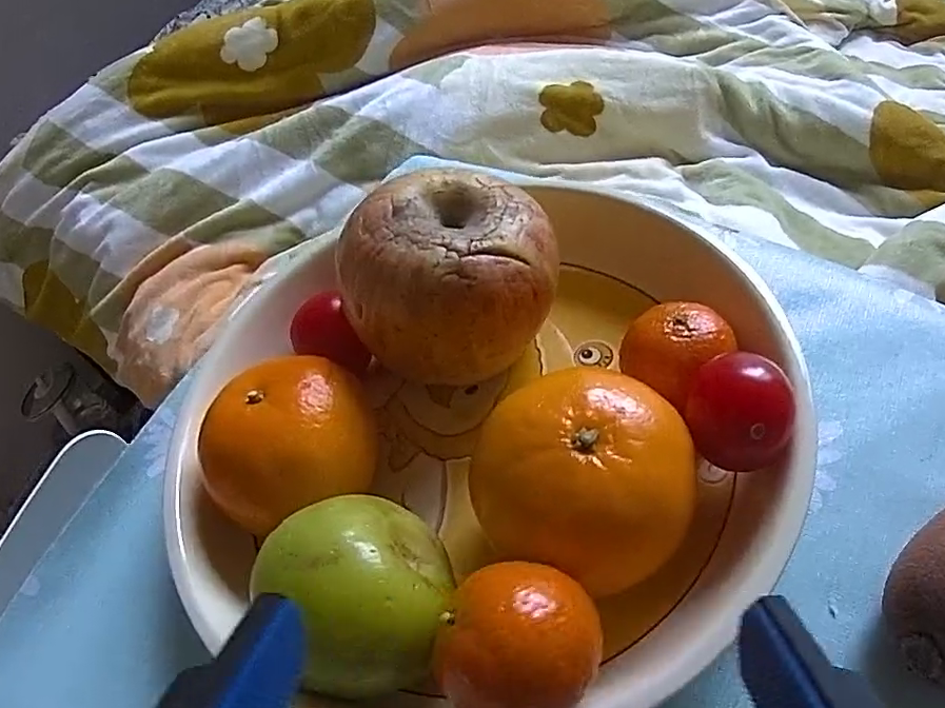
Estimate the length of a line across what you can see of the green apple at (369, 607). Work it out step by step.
Actual size ≈ 4.9 cm
Endpoints: (311, 504), (412, 684)
Apparent size = sqrt((412 - 311)^2 + (684 - 504)^2) = 206 px
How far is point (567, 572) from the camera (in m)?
0.145
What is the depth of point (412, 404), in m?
0.219
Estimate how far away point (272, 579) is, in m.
0.142
